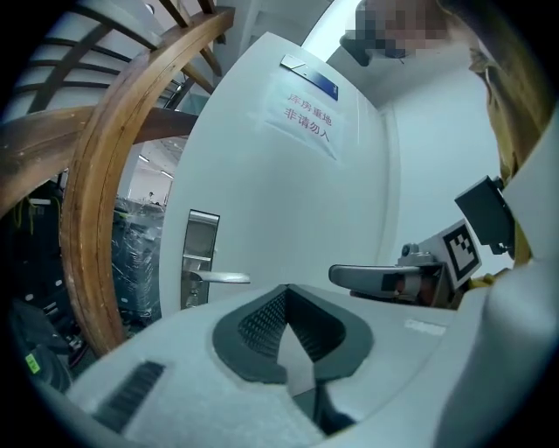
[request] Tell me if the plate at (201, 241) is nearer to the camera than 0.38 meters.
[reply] Yep.
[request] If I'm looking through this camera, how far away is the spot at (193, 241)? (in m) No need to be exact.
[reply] ~0.27 meters.
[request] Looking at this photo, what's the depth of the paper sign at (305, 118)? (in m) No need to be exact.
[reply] ~0.38 meters.
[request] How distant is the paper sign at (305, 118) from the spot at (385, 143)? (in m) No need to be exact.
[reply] ~0.62 meters.
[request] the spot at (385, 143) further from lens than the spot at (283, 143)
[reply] Yep.
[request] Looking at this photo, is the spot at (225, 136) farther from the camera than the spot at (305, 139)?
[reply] Nope.
